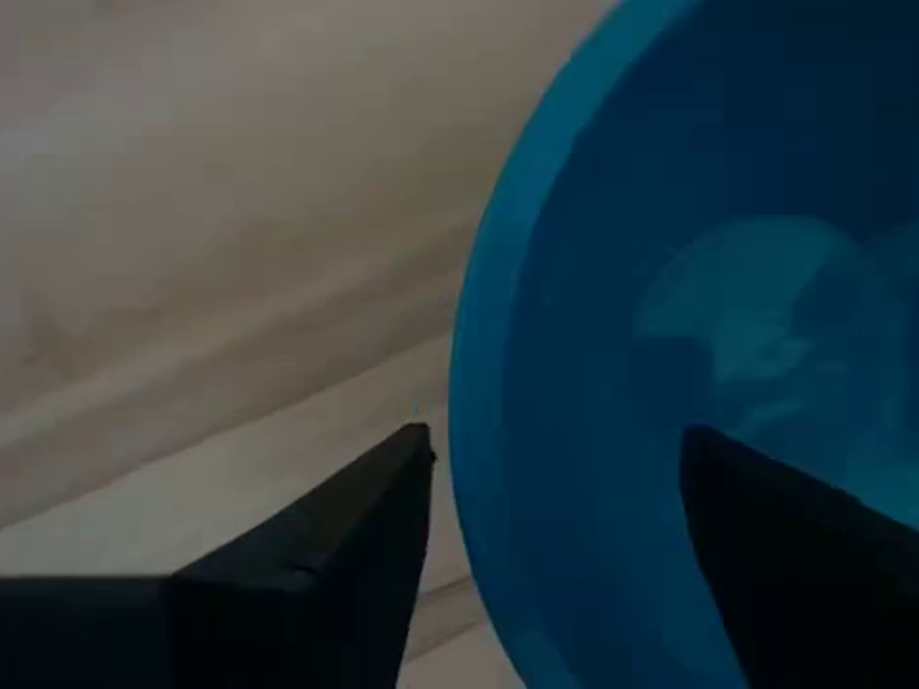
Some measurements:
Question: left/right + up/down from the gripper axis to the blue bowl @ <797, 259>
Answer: Right: 0.058 metres, up: 0.025 metres

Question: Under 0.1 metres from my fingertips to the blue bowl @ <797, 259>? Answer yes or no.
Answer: Yes

